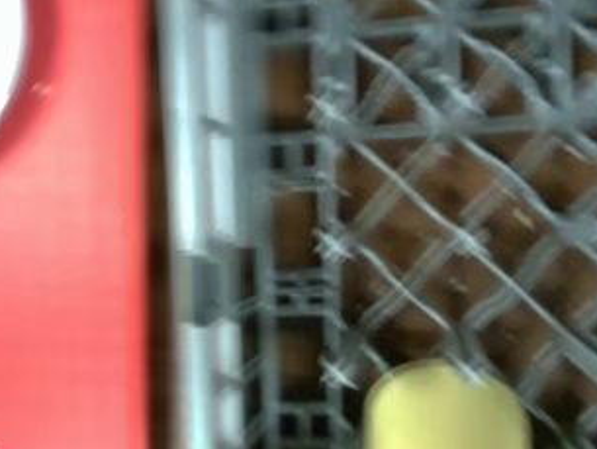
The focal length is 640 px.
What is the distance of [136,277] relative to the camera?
358mm

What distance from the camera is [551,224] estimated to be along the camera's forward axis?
0.319 metres

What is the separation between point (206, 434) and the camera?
0.255m

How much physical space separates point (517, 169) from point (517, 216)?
0.024 meters

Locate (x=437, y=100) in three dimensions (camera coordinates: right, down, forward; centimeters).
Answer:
(7.0, -6.2, 32.1)

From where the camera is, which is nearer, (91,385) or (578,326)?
(578,326)

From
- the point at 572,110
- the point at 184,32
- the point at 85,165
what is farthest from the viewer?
the point at 85,165

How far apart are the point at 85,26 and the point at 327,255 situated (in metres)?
0.192

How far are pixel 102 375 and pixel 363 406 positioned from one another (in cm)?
15.4

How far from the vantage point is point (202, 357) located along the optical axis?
9.99 inches

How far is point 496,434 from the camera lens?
266mm

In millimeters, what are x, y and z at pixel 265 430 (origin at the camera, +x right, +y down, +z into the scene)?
(-18, 109, 334)

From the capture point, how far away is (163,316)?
0.361 m

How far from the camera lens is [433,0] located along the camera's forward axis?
31.9 centimetres

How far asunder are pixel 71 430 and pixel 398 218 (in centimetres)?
23.0

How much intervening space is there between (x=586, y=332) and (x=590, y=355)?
12 mm

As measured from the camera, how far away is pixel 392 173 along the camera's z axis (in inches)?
12.99

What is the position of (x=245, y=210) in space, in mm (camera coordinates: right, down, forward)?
(-25, -6, 309)

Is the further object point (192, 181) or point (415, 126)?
point (415, 126)

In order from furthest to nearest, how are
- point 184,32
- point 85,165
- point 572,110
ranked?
1. point 85,165
2. point 572,110
3. point 184,32

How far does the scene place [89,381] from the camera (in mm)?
371

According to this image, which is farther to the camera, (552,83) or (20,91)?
(20,91)

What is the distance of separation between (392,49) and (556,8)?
80mm
